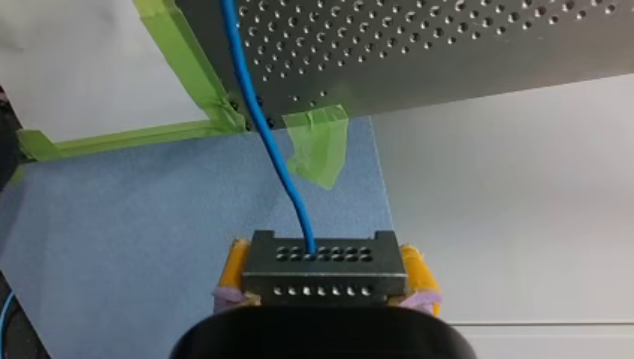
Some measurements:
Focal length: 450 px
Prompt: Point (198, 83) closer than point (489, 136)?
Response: yes

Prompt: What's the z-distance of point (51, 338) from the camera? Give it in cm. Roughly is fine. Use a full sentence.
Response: The camera's distance to point (51, 338) comes out to 80 centimetres.

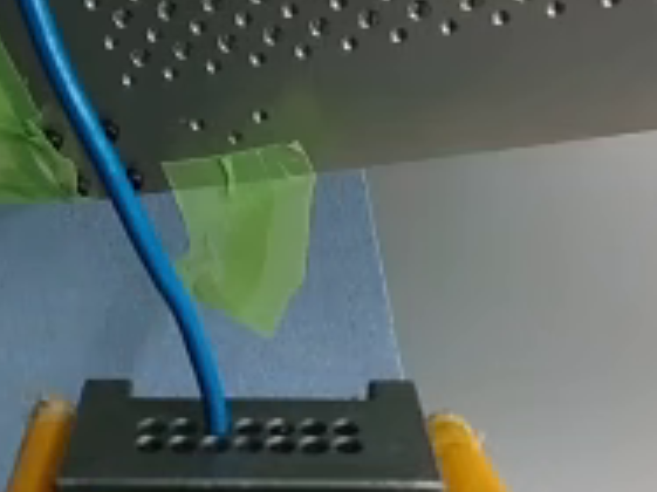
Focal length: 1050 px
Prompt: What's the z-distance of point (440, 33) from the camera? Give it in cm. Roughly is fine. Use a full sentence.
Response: The camera's distance to point (440, 33) comes out to 43 centimetres.

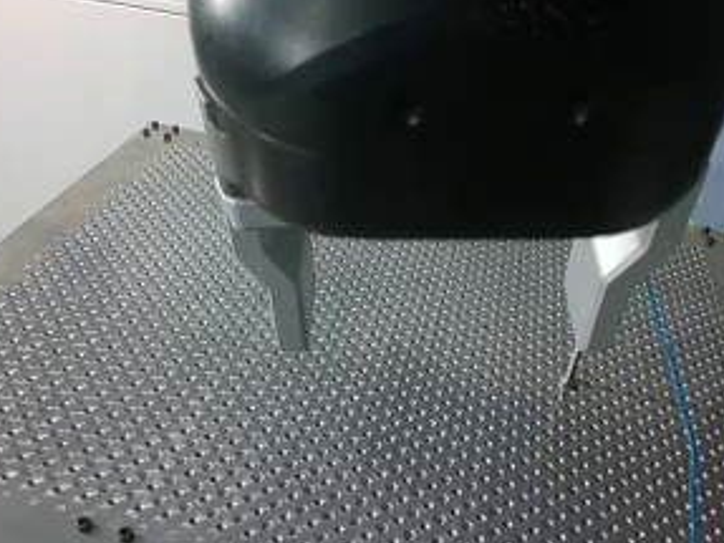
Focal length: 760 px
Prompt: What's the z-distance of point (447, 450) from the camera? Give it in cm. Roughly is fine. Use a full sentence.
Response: The camera's distance to point (447, 450) comes out to 62 centimetres.

